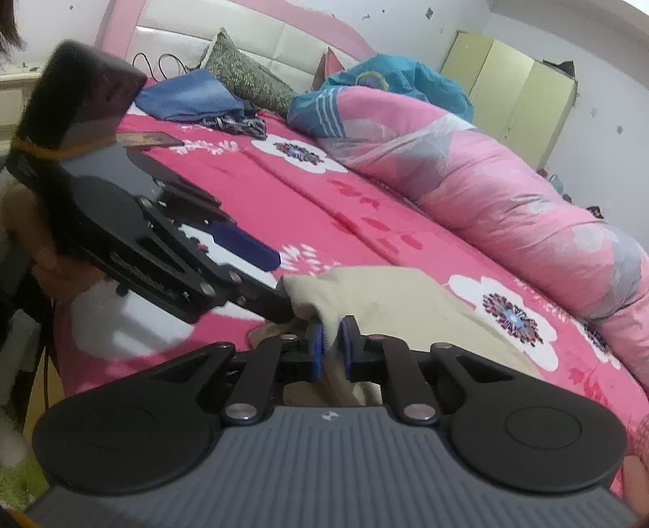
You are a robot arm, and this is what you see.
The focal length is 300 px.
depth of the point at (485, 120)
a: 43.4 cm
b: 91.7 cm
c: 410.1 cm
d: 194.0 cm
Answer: d
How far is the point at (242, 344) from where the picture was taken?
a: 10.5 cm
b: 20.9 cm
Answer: b
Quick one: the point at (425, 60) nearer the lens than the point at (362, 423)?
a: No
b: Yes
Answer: a
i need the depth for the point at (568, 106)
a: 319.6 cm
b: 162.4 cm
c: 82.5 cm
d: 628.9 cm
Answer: b
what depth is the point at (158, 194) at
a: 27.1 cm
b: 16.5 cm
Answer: b
